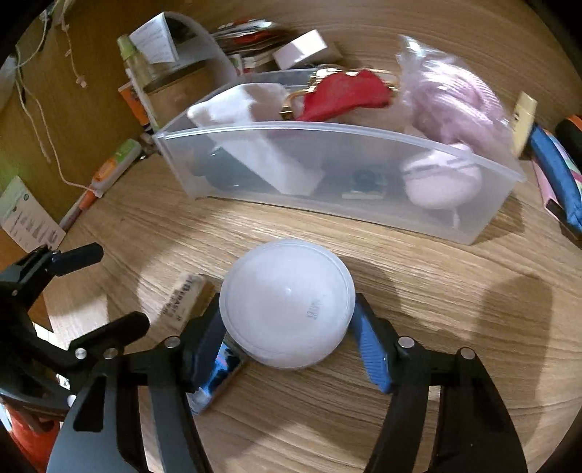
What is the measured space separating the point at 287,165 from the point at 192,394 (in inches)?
5.86

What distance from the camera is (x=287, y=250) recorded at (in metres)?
0.113

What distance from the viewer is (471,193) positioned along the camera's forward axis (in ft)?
0.315

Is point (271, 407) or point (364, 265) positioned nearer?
point (271, 407)

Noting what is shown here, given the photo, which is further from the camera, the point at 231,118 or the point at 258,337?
the point at 231,118

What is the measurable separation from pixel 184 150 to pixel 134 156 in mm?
243

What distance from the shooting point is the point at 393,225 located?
0.147 m

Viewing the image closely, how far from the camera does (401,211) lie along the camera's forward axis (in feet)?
0.437

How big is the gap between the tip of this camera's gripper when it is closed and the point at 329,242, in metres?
0.051

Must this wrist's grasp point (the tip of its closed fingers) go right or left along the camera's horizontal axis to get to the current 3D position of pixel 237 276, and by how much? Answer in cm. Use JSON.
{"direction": "left", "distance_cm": 2.6}

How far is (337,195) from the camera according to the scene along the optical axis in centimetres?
14.3

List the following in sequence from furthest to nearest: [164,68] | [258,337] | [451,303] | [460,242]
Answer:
1. [164,68]
2. [460,242]
3. [451,303]
4. [258,337]

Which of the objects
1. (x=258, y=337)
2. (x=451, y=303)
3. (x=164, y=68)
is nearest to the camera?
(x=258, y=337)

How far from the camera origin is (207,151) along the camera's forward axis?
0.472 feet

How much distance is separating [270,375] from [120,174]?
0.367 metres

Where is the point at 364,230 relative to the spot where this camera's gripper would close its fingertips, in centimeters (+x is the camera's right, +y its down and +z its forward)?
(5.3, -4.5, 2.3)

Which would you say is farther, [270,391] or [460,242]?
[460,242]

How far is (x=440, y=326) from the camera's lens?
4.08 inches

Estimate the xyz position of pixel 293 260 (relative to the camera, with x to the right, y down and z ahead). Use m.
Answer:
(0.003, 0.009, 0.109)

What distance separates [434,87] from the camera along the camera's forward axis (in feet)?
0.256

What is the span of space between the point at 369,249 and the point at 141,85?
0.364 meters

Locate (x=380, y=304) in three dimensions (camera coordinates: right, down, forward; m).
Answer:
(0.055, 0.036, 0.120)

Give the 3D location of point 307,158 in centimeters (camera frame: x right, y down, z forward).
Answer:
(1.2, -4.9, 12.5)

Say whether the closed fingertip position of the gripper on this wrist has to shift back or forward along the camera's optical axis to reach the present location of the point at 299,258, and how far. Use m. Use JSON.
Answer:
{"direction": "back", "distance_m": 0.020}

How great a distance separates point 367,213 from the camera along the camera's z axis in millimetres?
147

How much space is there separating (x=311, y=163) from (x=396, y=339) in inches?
4.09

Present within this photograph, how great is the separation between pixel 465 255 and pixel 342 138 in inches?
4.72
